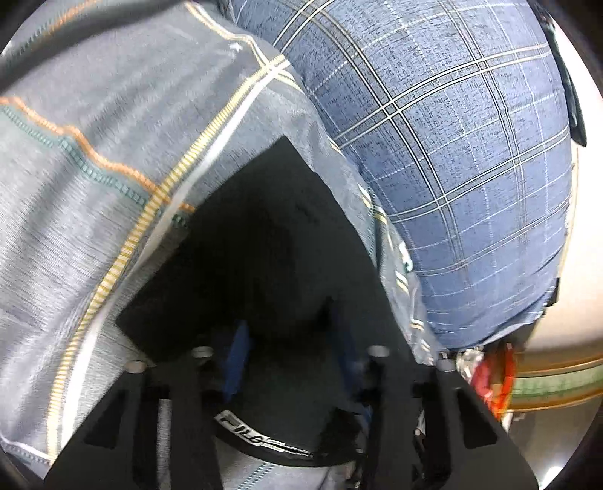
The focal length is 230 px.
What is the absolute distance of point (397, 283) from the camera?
0.321 m

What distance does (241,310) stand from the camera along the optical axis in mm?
111

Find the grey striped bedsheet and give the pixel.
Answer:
(94, 151)

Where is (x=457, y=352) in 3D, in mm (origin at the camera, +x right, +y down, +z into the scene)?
(583, 369, 591)

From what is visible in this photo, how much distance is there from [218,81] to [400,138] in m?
0.223

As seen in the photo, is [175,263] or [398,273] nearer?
[175,263]

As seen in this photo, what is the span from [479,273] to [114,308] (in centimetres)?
54.3

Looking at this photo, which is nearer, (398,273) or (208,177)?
(208,177)

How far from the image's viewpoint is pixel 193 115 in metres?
0.131

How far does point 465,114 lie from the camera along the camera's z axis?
194 millimetres

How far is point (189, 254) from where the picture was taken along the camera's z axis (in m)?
0.119

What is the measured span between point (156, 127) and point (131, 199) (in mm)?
49

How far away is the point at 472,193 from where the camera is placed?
0.263 meters

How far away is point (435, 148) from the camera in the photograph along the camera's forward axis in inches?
9.46

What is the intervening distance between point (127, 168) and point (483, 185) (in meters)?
0.410

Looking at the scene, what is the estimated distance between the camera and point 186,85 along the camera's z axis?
4.97 inches

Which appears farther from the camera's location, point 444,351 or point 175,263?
point 444,351

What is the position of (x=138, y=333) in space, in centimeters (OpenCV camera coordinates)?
(-7.8, 4.4, 9.3)
